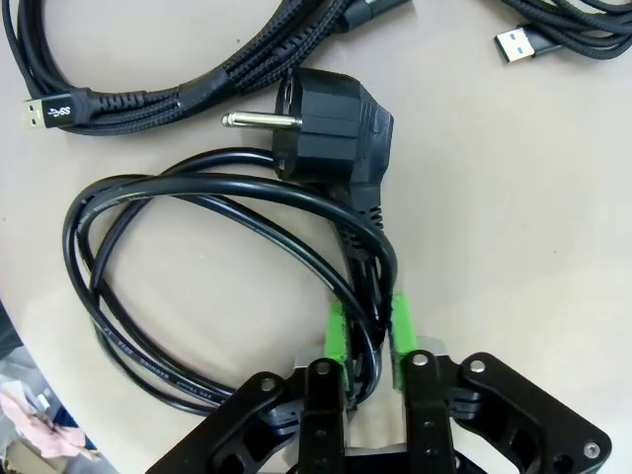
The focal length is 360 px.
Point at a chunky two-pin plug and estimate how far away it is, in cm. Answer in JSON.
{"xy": [332, 135], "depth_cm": 10.3}
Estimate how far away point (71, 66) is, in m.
0.121
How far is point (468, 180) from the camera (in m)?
0.136
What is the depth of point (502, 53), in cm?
11.4
